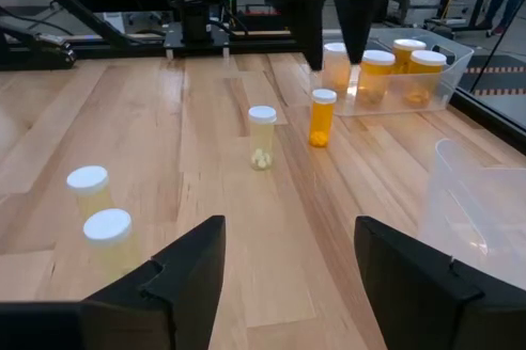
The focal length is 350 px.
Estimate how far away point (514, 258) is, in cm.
26.8
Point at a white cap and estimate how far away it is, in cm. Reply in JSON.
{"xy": [87, 179], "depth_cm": 24.4}
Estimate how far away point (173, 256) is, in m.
0.075
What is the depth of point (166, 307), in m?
0.057
